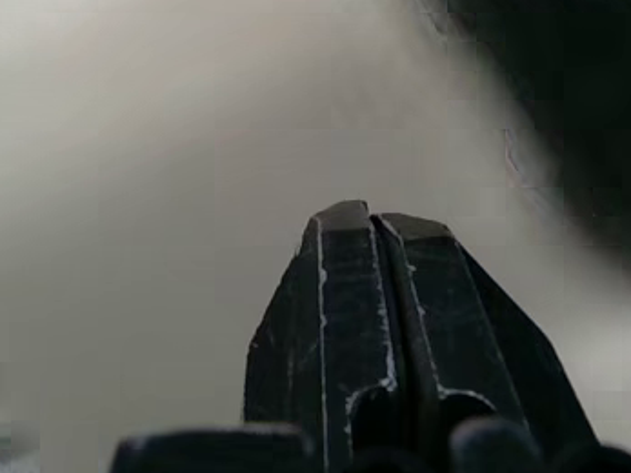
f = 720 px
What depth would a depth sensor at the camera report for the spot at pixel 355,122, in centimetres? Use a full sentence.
From where the picture was taken, the spot at pixel 355,122 is about 13 cm away.
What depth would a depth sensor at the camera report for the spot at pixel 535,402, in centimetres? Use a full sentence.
From where the picture was taken, the spot at pixel 535,402 is about 6 cm away.
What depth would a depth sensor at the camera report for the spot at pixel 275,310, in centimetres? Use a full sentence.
From where the picture was taken, the spot at pixel 275,310 is about 9 cm away.
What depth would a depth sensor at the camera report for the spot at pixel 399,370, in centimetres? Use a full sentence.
From where the picture was taken, the spot at pixel 399,370 is about 7 cm away.
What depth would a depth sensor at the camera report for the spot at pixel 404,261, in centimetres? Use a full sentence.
From where the picture was taken, the spot at pixel 404,261 is about 8 cm away.
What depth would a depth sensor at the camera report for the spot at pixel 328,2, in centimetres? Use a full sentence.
From where the picture was taken, the spot at pixel 328,2 is about 13 cm away.
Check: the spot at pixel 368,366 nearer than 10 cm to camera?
Yes
